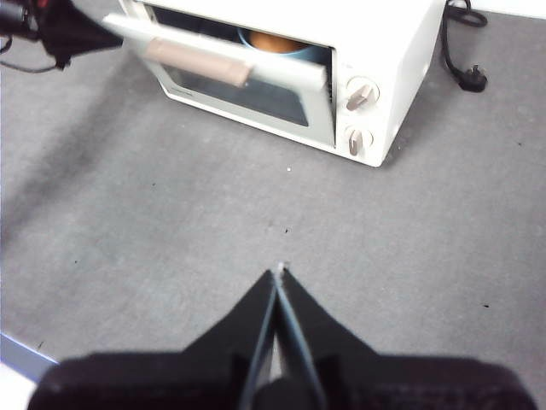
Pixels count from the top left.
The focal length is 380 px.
How far into the scene is the point at x=84, y=117, counting from the camera?

65.8 centimetres

Please give distance of the point at x=494, y=234 from the point at x=5, y=61.

90.6 centimetres

Next, the distance between the point at x=526, y=26 and the point at x=440, y=255.

47.2 centimetres

closest to cam between the point at x=440, y=255 and the point at x=526, y=26?

the point at x=440, y=255

For this image, is the camera closer to the point at x=150, y=124 or not, when compared with the point at x=494, y=234? True or false?

false

Please identify which of the point at x=5, y=61 and the point at x=356, y=190 is nearest the camera.

the point at x=356, y=190

